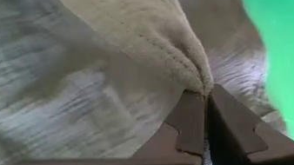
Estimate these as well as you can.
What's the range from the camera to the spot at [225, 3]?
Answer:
about 291 millimetres
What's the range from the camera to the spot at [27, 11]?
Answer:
about 259 millimetres
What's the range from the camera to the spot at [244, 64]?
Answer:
about 281 millimetres
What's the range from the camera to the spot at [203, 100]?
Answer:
about 91 millimetres
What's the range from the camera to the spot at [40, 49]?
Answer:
about 261 millimetres
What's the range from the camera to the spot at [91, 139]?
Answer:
about 258 millimetres
